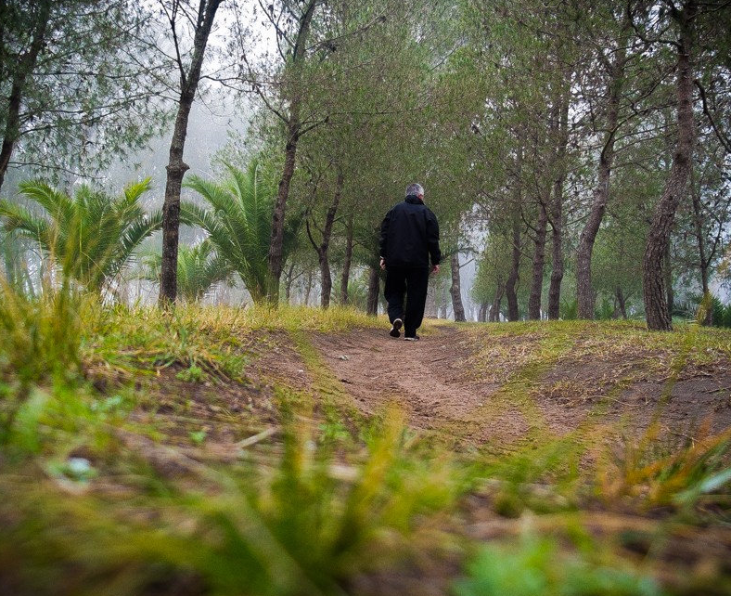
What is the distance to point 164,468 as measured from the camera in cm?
103

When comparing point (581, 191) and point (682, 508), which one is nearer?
point (682, 508)

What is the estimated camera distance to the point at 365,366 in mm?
5410

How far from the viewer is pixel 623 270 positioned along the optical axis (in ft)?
72.8

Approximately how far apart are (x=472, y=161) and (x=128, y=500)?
38.4 feet

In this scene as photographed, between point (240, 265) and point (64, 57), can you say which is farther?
point (240, 265)

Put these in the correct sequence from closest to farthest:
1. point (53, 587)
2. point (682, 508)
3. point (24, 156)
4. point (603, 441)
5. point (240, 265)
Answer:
point (53, 587), point (682, 508), point (603, 441), point (24, 156), point (240, 265)

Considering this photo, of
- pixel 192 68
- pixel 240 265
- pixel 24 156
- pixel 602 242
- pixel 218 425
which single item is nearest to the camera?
pixel 218 425

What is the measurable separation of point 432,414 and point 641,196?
13.6 meters

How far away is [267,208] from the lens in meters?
13.3

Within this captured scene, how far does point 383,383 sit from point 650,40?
16.6 ft

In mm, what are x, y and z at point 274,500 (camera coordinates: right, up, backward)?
(-150, -331, -792)

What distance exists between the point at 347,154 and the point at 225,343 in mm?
8037

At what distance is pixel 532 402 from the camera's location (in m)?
3.87

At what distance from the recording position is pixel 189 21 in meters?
6.62

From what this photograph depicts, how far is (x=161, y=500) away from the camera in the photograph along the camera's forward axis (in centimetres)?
79

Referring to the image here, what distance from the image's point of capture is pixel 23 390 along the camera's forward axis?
130 cm

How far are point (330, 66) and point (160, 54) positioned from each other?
9.48 ft

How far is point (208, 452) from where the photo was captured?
1.14 meters

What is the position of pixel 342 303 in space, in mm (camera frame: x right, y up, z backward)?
(-651, -147, -13781)

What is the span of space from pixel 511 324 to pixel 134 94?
8.00 m

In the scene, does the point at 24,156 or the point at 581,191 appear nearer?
the point at 24,156

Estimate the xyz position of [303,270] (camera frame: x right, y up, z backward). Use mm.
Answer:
(-2753, 1209, -21671)
